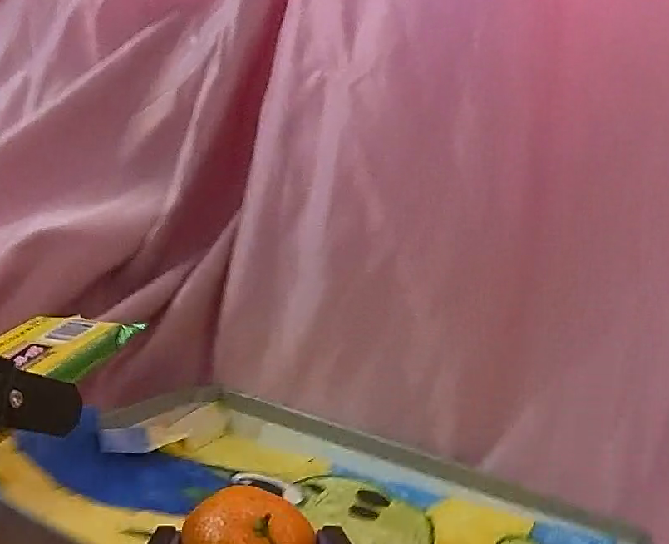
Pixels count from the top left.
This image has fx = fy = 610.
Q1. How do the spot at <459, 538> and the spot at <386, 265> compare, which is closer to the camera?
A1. spot at <459, 538>

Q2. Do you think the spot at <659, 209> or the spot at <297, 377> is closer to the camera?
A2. spot at <659, 209>

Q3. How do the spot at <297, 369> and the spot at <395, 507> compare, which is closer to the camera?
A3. spot at <395, 507>

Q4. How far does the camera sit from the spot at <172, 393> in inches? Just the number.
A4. 17.0

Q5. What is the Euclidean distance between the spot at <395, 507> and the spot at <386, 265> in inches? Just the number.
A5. 6.4

